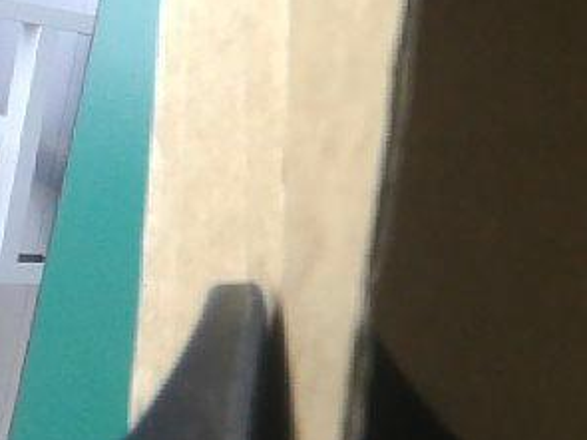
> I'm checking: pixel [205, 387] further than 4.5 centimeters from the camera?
Yes.
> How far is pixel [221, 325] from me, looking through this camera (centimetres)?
10.6 centimeters.
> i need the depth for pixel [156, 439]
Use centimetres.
8.6 centimeters.
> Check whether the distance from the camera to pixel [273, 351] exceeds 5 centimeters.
Yes.
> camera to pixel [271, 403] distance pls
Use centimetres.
9.5 centimeters.
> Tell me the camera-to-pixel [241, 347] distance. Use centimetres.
10.1 centimeters.
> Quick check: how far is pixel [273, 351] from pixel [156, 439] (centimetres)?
1.6 centimeters.
